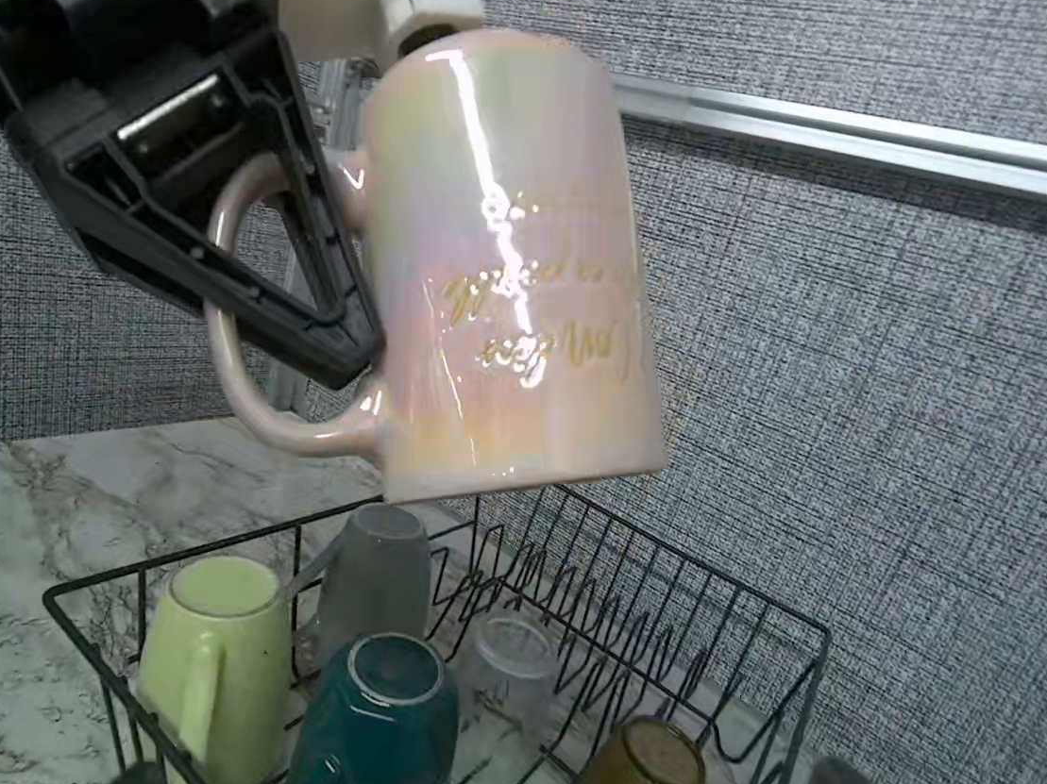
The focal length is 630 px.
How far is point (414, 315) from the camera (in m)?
0.163
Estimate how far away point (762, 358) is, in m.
0.591
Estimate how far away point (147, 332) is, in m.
0.774
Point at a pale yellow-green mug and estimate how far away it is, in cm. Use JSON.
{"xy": [211, 687], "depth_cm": 31.2}
